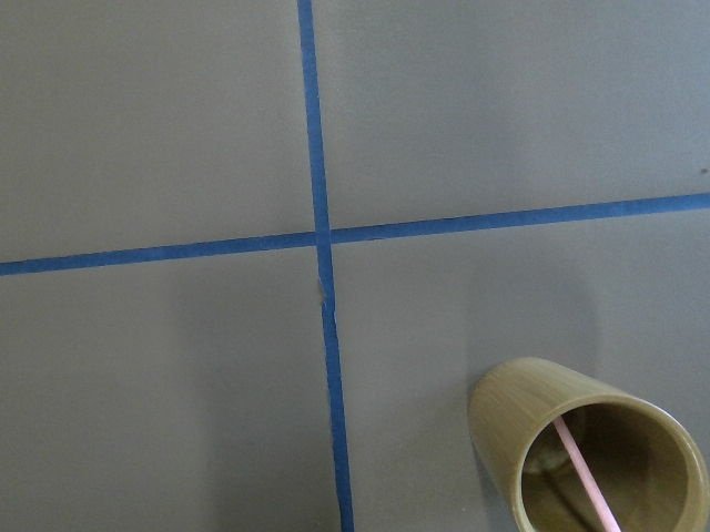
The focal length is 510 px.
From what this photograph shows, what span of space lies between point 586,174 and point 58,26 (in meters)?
0.398

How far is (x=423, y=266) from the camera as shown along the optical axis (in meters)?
0.356

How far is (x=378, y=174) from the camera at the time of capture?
36.1 centimetres

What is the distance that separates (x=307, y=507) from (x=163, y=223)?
0.224 m

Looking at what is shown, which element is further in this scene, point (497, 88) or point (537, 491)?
point (497, 88)

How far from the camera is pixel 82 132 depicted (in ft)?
1.234

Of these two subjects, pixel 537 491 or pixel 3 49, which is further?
pixel 3 49

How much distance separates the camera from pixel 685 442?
0.718 ft

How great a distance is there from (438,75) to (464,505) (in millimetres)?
297

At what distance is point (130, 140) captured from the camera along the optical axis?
37.4 centimetres

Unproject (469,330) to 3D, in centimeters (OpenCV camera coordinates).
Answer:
(7.8, 4.6, 35.2)

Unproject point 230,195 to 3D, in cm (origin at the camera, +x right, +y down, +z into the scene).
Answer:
(-9.0, -4.9, 36.7)

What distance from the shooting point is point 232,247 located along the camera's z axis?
0.366m

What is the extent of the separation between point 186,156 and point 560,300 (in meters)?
0.281

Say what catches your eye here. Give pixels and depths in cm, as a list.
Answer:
- chopstick [586, 478]: 24.4 cm
- bamboo cup [523, 444]: 22.5 cm

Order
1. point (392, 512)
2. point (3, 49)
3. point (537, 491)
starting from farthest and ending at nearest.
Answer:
1. point (3, 49)
2. point (392, 512)
3. point (537, 491)

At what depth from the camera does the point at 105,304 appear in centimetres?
37.0

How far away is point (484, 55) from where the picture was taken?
0.359 metres
